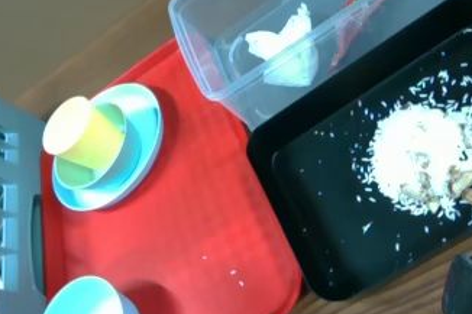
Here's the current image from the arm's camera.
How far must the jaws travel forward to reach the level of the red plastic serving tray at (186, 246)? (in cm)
31.1
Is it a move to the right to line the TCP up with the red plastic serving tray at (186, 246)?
no
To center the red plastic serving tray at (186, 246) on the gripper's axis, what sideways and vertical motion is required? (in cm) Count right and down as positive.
-3.6, 26.9
